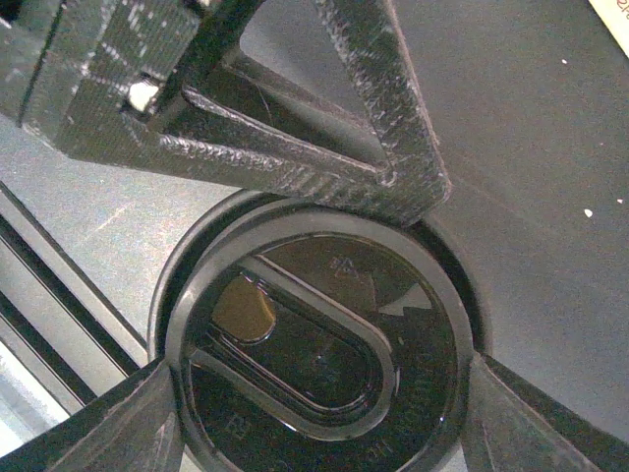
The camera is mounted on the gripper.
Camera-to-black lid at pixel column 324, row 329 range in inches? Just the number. 4
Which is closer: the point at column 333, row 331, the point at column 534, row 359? point at column 333, row 331
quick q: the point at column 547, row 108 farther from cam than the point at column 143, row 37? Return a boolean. true
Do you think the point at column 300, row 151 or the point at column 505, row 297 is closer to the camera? point at column 300, row 151
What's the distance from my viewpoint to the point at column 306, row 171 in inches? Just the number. 3
